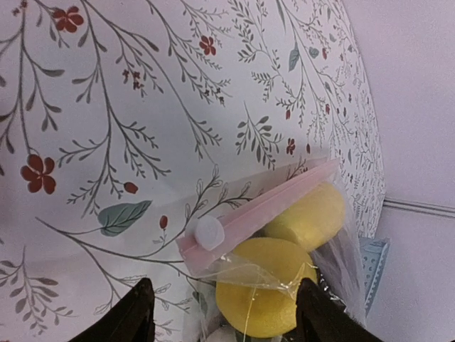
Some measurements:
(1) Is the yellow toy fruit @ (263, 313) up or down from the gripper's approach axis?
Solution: down
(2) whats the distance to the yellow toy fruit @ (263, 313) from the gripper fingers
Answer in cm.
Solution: 5.8
